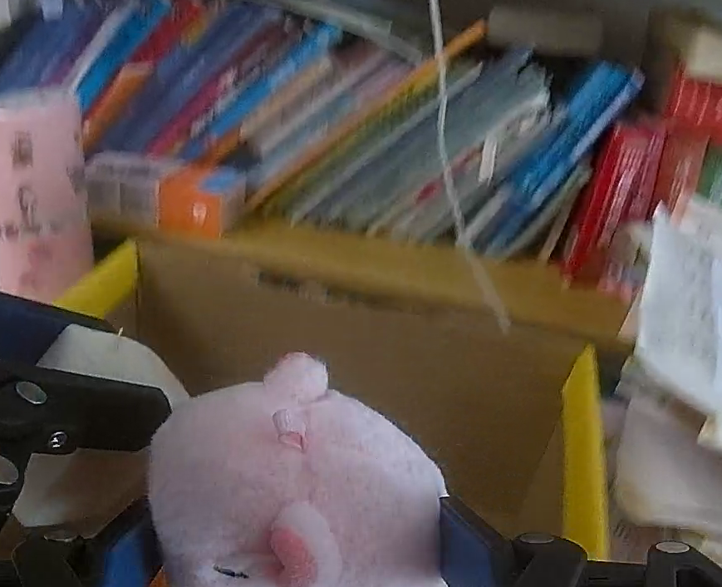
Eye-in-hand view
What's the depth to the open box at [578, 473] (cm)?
22.3
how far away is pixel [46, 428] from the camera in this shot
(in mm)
113
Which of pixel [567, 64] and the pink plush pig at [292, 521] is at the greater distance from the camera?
pixel [567, 64]
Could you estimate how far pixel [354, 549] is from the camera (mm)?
106
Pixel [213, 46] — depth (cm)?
48.4
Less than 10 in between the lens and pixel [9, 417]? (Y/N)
Y
